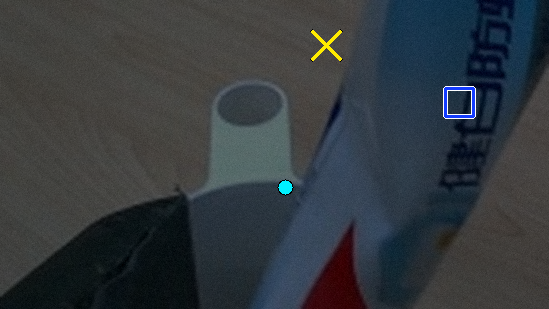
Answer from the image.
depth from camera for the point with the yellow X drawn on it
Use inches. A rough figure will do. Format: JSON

{"result_in": 15}

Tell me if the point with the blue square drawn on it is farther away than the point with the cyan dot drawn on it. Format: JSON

{"result": false}

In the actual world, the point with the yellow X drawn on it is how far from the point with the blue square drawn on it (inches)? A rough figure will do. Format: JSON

{"result_in": 11}

